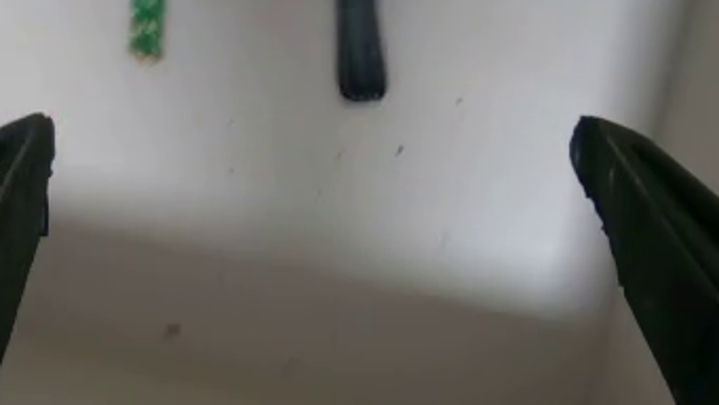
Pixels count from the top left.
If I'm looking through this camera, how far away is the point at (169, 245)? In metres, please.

It's about 0.322 metres away.

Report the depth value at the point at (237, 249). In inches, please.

About 12.8 inches from the camera.

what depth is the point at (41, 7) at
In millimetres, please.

Maybe 290 millimetres.

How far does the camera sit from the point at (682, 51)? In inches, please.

The depth is 12.3 inches.

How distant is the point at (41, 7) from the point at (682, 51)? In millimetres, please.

About 283 millimetres, straight-line.

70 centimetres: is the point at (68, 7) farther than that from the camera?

No.

